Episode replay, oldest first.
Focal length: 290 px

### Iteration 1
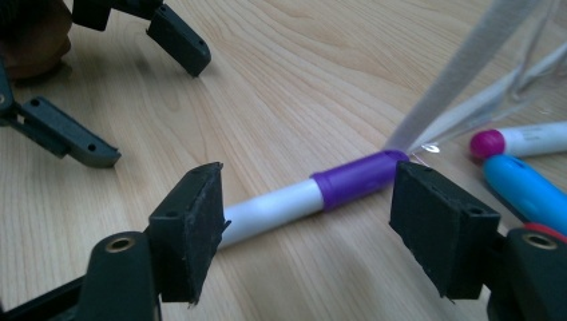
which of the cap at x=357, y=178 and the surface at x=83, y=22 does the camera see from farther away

The surface at x=83, y=22

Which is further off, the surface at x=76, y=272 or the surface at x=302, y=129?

The surface at x=302, y=129

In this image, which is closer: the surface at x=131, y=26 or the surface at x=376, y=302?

The surface at x=376, y=302


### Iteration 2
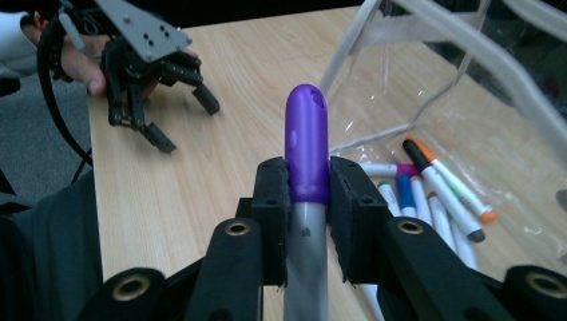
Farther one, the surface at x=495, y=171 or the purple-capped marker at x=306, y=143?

The surface at x=495, y=171

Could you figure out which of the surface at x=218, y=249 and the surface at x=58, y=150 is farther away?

The surface at x=58, y=150

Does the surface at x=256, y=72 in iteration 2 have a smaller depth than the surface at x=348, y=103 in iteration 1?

Nope


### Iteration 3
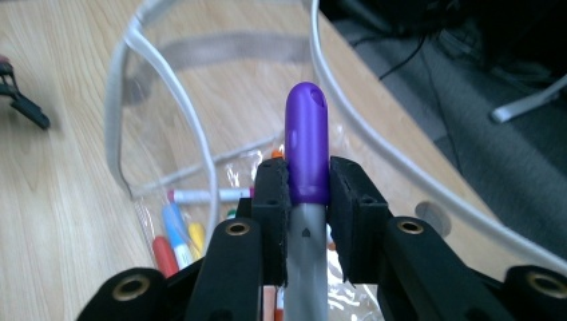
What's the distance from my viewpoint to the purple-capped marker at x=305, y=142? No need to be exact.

10 cm

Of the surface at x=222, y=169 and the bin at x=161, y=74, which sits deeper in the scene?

The surface at x=222, y=169

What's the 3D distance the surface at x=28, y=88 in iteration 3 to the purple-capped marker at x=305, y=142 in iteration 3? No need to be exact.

41 cm

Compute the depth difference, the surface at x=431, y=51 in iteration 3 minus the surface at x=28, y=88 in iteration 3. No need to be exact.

125 cm


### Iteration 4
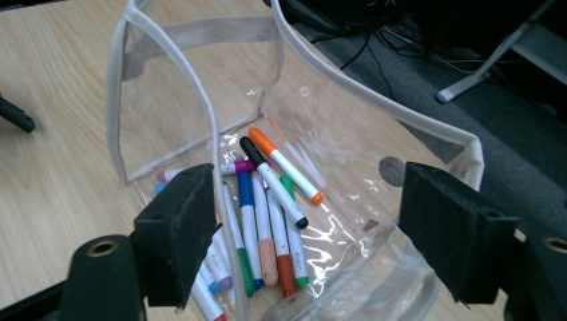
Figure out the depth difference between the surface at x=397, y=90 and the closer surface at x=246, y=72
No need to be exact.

108 cm

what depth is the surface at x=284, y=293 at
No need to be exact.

30 cm


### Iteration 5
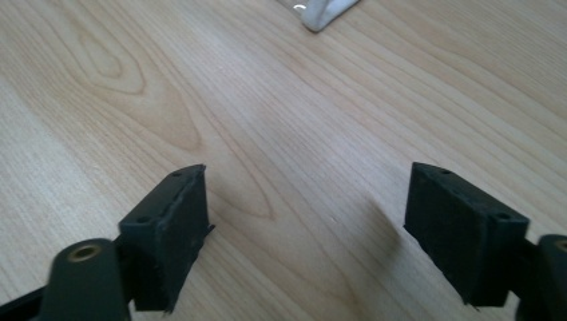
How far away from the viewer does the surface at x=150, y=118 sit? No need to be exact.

12 cm

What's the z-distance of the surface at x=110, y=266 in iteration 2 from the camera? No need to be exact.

26 cm

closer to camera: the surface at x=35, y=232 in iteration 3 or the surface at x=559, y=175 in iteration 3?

The surface at x=35, y=232 in iteration 3

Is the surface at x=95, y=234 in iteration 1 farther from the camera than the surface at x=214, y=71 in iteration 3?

Nope

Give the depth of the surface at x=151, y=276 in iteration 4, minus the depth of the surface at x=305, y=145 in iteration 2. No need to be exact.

-4 cm

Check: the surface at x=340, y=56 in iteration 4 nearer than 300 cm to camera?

Yep

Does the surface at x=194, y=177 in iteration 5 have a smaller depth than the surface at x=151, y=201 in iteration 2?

Yep

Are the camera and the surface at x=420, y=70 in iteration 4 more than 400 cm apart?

Nope

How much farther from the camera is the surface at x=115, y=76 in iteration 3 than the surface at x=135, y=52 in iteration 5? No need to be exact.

4 cm

